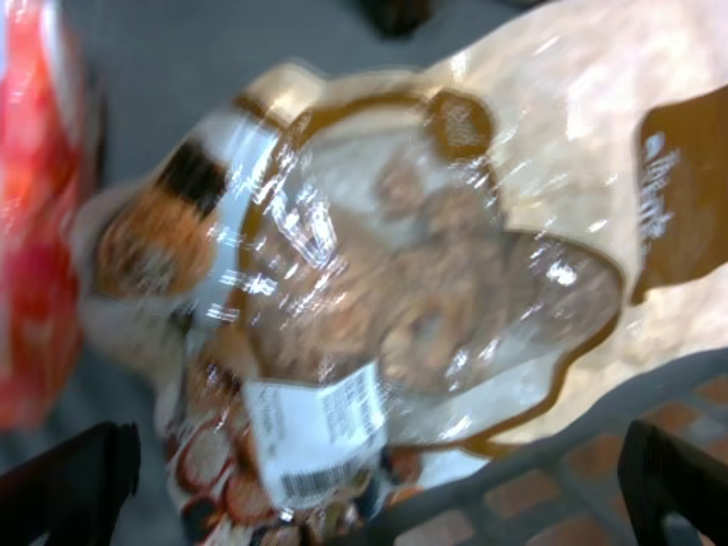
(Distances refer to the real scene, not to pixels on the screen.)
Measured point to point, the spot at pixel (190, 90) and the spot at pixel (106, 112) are 2.2 cm apart.
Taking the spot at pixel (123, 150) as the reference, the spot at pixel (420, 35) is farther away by 2.2 cm.
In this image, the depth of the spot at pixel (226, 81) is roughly 13.9 cm.
